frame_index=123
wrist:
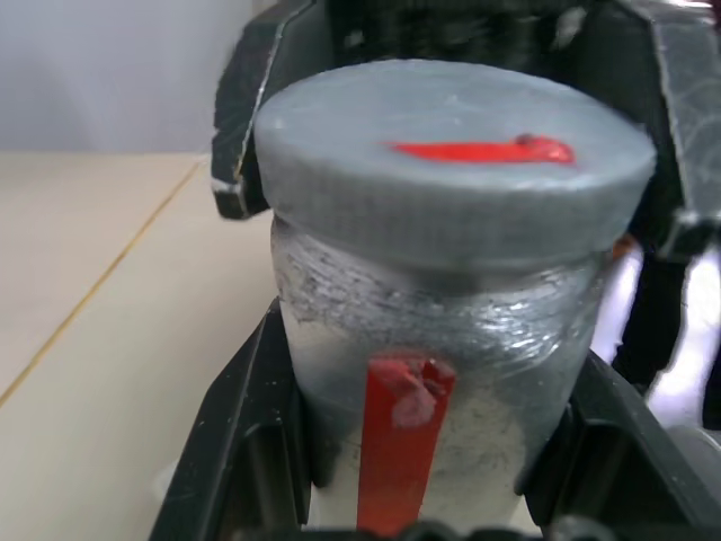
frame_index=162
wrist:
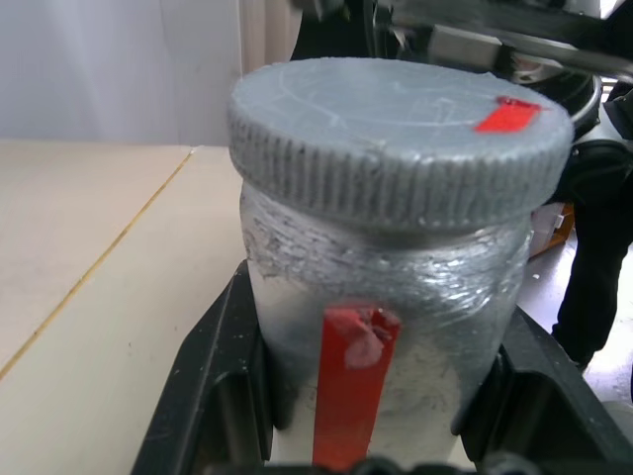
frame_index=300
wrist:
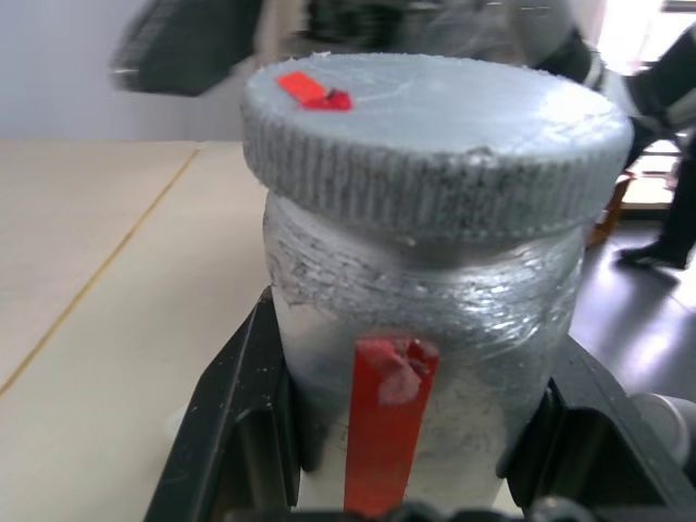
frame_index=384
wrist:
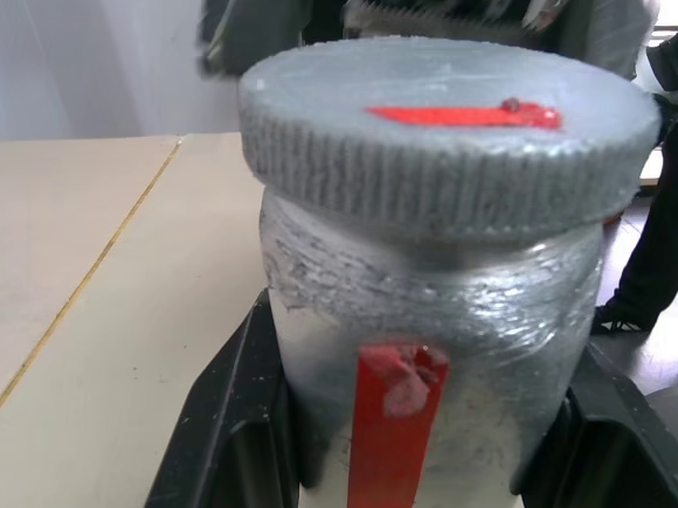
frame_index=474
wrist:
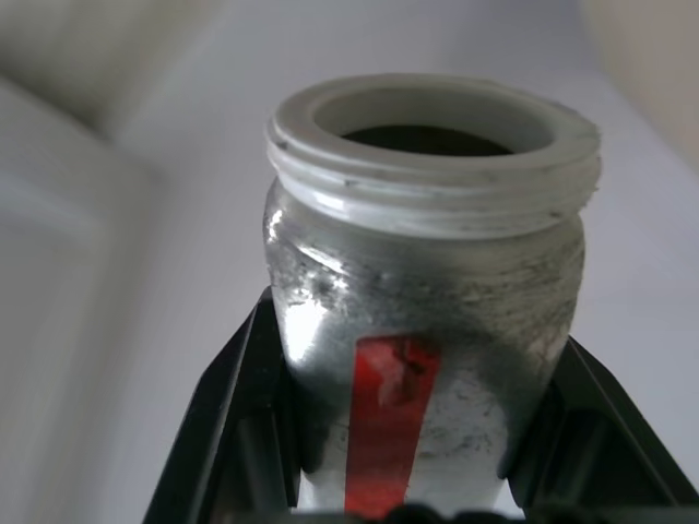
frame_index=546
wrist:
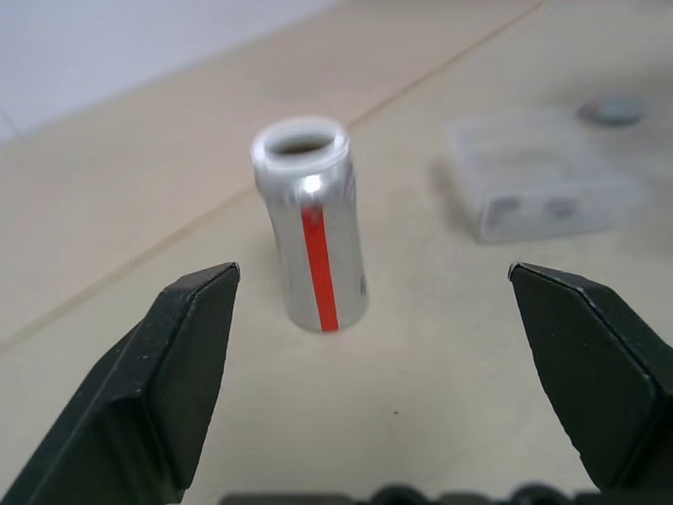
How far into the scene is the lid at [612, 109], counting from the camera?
Somewhere near 370 millimetres.
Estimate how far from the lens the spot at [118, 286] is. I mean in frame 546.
It's roughly 282 millimetres from the lens.
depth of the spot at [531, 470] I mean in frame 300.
Roughly 67 millimetres from the viewpoint.
